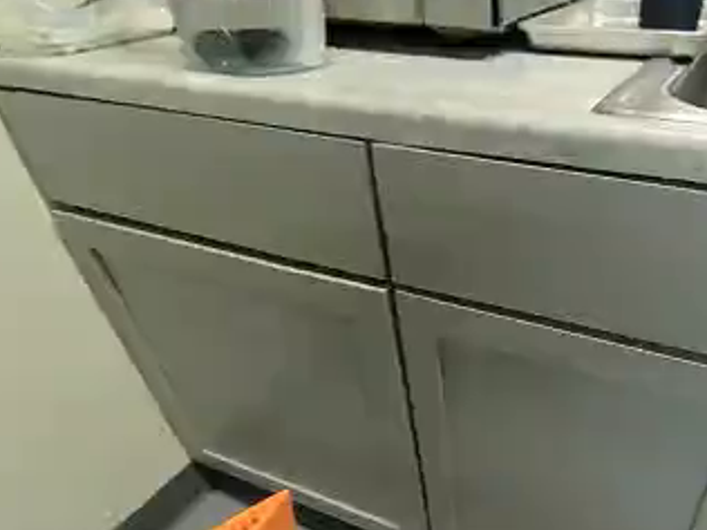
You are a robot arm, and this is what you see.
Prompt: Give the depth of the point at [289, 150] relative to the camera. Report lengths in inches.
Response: About 25.0 in.

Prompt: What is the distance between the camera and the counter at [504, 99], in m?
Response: Close to 0.514 m.

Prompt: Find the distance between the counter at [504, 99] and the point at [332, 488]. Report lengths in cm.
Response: Around 77.6 cm.

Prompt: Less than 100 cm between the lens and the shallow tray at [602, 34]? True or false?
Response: true

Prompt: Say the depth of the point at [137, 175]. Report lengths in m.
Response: Roughly 0.824 m from the viewpoint.

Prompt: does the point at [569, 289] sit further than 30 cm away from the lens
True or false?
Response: true

